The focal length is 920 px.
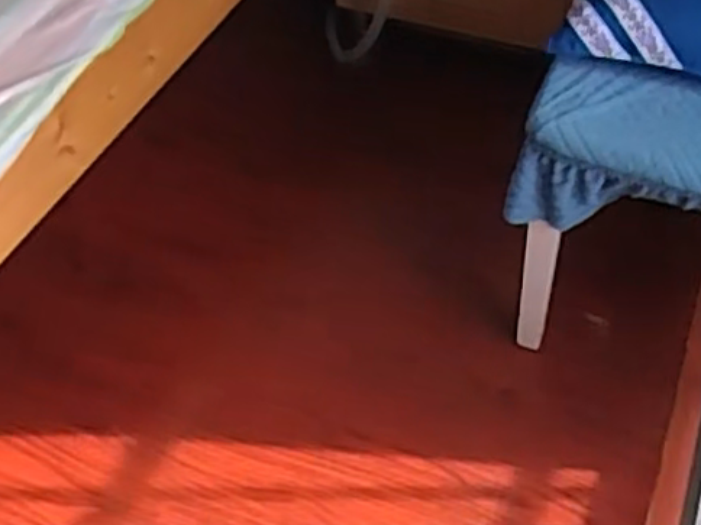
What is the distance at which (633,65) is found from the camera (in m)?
1.095

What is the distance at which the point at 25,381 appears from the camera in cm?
151.3

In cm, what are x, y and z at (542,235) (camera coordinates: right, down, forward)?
(30.2, -4.3, 143.6)

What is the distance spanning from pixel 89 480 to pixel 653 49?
38.02 inches

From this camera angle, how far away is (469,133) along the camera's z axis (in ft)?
5.477

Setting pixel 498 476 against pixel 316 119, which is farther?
pixel 316 119

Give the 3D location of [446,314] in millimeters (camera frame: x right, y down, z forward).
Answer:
(159, 85, 1518)

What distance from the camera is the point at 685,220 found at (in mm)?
1522

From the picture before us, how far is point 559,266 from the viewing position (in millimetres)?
1494

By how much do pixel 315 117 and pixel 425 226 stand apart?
0.330 m

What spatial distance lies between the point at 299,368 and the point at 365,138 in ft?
1.545

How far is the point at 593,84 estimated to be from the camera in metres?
1.097

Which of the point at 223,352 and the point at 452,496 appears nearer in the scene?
the point at 452,496

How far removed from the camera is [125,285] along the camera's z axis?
161.6cm

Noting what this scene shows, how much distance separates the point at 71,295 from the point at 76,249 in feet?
0.308

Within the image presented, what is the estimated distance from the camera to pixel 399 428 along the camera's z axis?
1.389 meters

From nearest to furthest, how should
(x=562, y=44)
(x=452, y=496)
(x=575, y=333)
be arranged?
1. (x=562, y=44)
2. (x=452, y=496)
3. (x=575, y=333)

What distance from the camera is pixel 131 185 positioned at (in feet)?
5.579

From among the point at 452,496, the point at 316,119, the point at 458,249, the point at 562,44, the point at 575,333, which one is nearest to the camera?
the point at 562,44

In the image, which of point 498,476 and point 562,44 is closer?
point 562,44

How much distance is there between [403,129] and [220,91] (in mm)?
355

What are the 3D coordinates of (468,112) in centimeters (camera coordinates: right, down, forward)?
(22.0, -28.0, 169.3)

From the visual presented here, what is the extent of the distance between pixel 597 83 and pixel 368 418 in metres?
0.622
